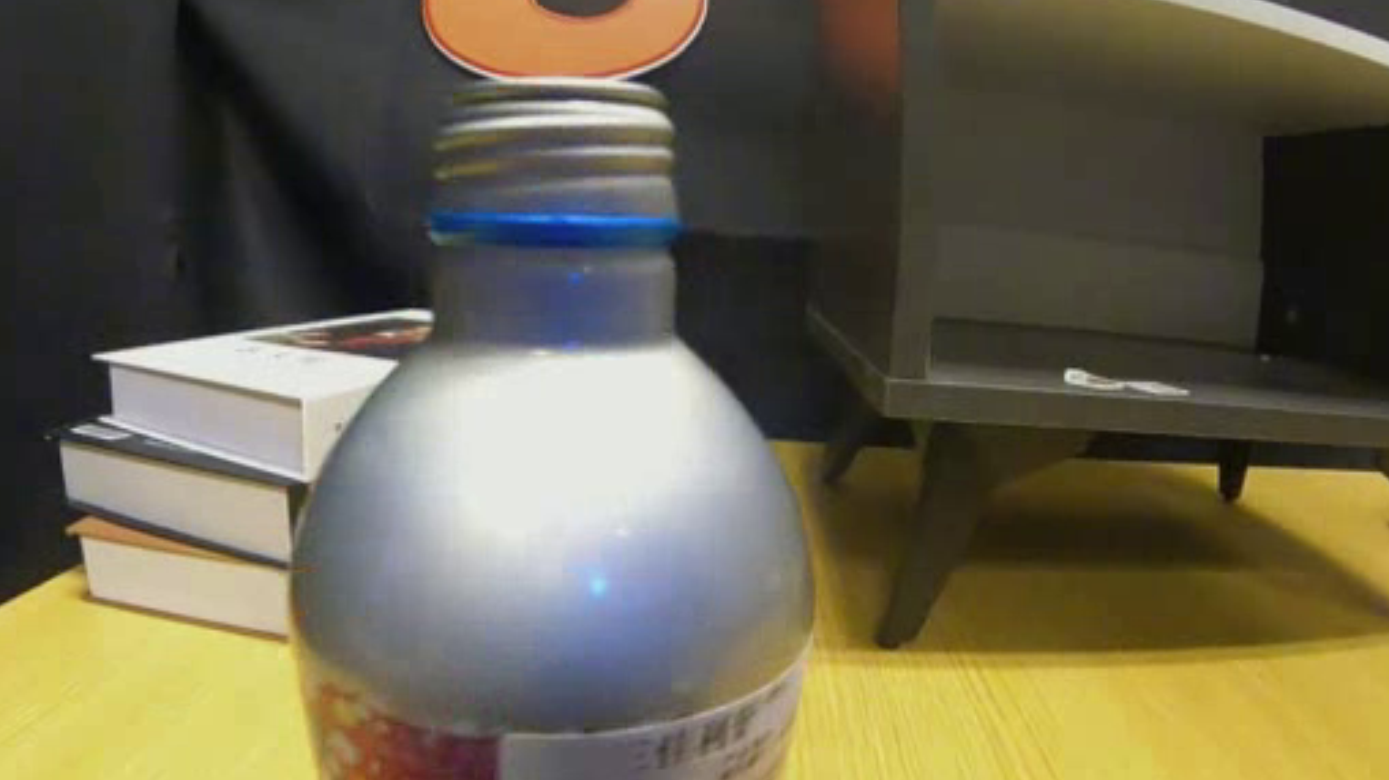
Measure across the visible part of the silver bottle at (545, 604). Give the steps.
Actual size ≈ 5.5 cm
Edge pixels: (294, 644), (812, 563)
Size in pixels = √((812 − 294)² + (644 − 563)²) = 524 px
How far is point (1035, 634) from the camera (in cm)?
35.0
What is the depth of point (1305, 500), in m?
0.496
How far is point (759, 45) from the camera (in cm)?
65.8
